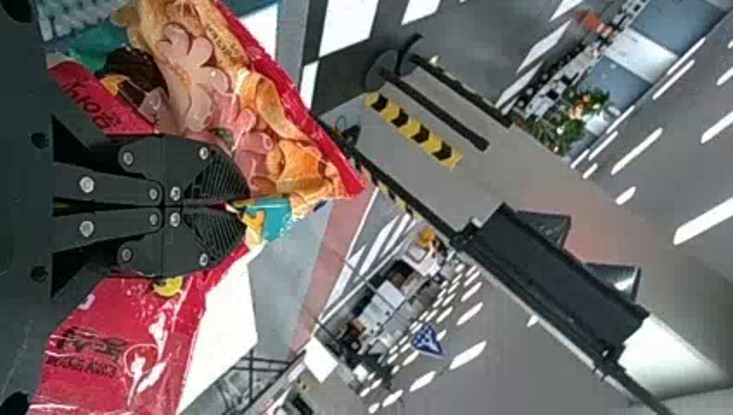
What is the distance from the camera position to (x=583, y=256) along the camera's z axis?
87.53 inches

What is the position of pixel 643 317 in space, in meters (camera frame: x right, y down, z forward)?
(1.092, 0.440, 1.463)

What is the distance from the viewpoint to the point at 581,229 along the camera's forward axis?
7.801ft

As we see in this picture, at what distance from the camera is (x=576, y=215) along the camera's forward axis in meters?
2.442

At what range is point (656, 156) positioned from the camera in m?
5.957

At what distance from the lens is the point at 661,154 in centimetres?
584.3

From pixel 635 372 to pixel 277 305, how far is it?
3684mm

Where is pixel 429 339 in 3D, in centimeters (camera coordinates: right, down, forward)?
(87.1, 185.9, 518.9)

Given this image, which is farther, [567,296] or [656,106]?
[656,106]

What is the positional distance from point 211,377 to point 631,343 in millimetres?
2361

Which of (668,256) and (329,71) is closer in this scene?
(329,71)

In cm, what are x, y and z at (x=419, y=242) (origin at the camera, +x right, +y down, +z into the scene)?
(153.1, 108.4, 1096.9)

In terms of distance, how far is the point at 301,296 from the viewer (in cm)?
534.3

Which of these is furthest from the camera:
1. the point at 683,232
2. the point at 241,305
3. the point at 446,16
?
the point at 683,232

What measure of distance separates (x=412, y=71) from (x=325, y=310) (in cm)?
585.3

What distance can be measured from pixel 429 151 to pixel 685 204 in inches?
130.56

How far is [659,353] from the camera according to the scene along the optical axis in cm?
215.2

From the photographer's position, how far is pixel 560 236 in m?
1.681

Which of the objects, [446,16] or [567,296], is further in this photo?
[446,16]

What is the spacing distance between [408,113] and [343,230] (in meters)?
2.336

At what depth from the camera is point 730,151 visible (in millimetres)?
4015

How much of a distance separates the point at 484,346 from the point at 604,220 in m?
5.317

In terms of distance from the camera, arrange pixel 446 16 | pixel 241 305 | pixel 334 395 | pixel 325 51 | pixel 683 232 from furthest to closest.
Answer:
pixel 334 395
pixel 683 232
pixel 446 16
pixel 325 51
pixel 241 305
